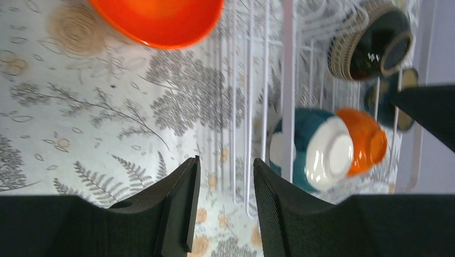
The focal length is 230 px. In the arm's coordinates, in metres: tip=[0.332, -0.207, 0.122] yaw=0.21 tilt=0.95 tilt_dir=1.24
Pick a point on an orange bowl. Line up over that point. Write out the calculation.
Orange bowl: at (168, 24)
Where the gripper would land: (163, 139)
Offset right in the image ≈ -0.004 m
Offset up in the image ≈ 0.106 m
Image right, in the arm's axes = (cos(yaw), sin(yaw)) = (cos(0.21), sin(0.21)) = (0.978, 0.208)
Image up, in the arm's axes = (-sin(yaw), cos(yaw)) = (-0.208, 0.978)
Move = offset right × image right + offset up × image up = -0.004 × (0.978, 0.208) + 0.106 × (-0.208, 0.978) = (-0.026, 0.103) m
Target = tip + move = (0.332, -0.207) + (-0.026, 0.103) = (0.306, -0.104) m
Distance to move = √((-0.026)² + 0.103²) = 0.106 m
Lined up before the move (within 0.02 m)? 0.106 ≥ 0.02, so no
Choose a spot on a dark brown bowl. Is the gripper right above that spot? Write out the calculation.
Dark brown bowl: at (368, 52)
Where the gripper would land: (163, 139)
Offset right in the image ≈ 0.230 m
Offset up in the image ≈ 0.102 m
Image right, in the arm's axes = (cos(yaw), sin(yaw)) = (cos(0.21), sin(0.21)) = (0.978, 0.208)
Image up, in the arm's axes = (-sin(yaw), cos(yaw)) = (-0.208, 0.978)
Move = offset right × image right + offset up × image up = 0.230 × (0.978, 0.208) + 0.102 × (-0.208, 0.978) = (0.204, 0.148) m
Target = tip + move = (0.332, -0.207) + (0.204, 0.148) = (0.536, -0.059) m
Distance to move = √(0.204² + 0.148²) = 0.252 m
Lined up (within 0.02 m)? 0.252 ≥ 0.02, so no
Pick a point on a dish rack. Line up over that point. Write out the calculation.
Dish rack: at (268, 26)
Where the gripper would land: (163, 139)
Offset right in the image ≈ 0.142 m
Offset up in the image ≈ 0.139 m
Image right, in the arm's axes = (cos(yaw), sin(yaw)) = (cos(0.21), sin(0.21)) = (0.978, 0.208)
Image up, in the arm's axes = (-sin(yaw), cos(yaw)) = (-0.208, 0.978)
Move = offset right × image right + offset up × image up = 0.142 × (0.978, 0.208) + 0.139 × (-0.208, 0.978) = (0.110, 0.165) m
Target = tip + move = (0.332, -0.207) + (0.110, 0.165) = (0.442, -0.042) m
Distance to move = √(0.110² + 0.165²) = 0.198 m
Lined up before the move (within 0.02 m)? 0.198 ≥ 0.02, so no
